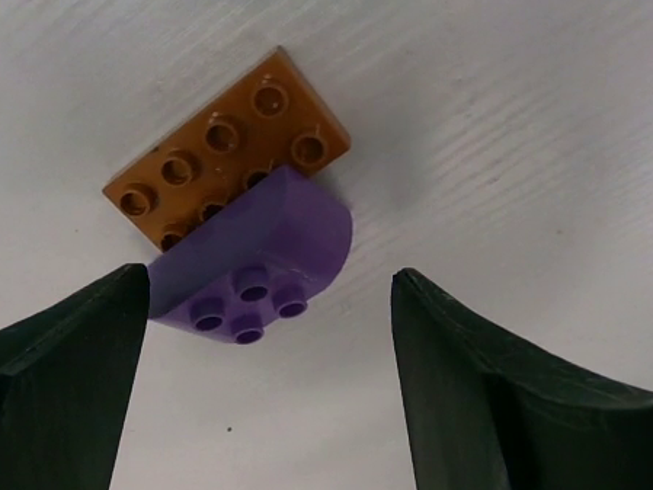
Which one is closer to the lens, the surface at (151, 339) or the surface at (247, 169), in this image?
the surface at (247, 169)
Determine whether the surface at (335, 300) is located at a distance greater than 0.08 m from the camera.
yep
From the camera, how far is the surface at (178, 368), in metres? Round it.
about 0.20 m
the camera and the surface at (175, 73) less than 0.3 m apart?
yep
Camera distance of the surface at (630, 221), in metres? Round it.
about 0.17 m
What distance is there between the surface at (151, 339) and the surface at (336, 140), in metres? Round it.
about 0.10 m
